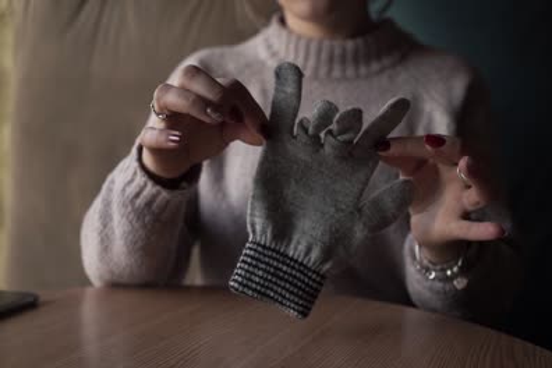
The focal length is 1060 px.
Q: Find the distance between the silver bracelet and the camera.
A: ~103cm
Q: Can you tell if the point at (121, 81) is closer to the camera than the ribbed cuff at (276, 279)? True or false?
A: false
Q: I'd like the distance from the camera to the sweater sleeve at (138, 229).
A: ~104cm
Q: If you measured straight from the point at (121, 81) to the ribbed cuff at (276, 279) with a ruler, what would you get?
A: ~53cm
